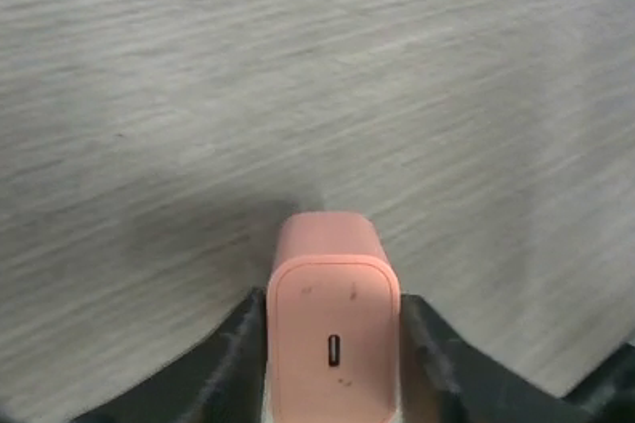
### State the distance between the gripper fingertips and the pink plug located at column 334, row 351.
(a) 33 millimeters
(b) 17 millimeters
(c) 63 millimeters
b

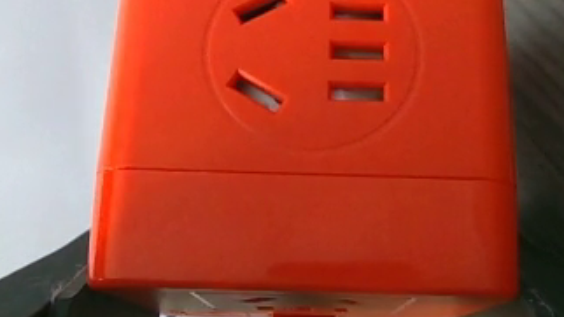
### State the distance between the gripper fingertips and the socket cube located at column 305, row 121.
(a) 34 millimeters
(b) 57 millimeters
b

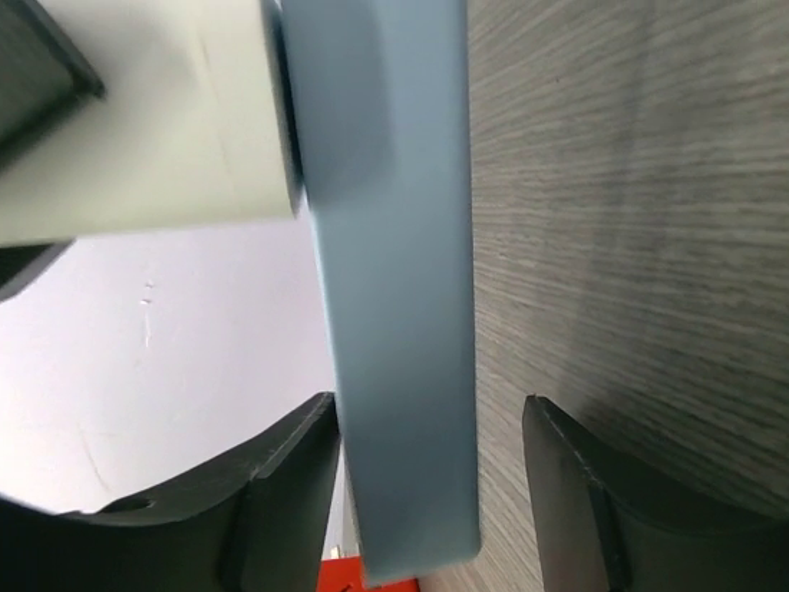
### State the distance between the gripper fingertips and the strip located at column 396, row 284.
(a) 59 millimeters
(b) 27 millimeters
a

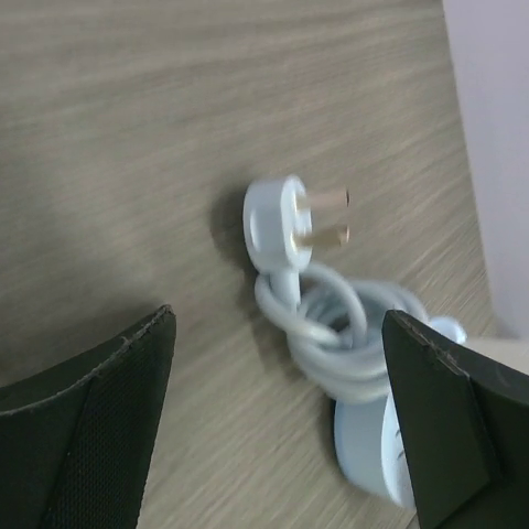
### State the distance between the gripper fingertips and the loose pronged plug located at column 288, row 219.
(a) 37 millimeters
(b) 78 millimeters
a

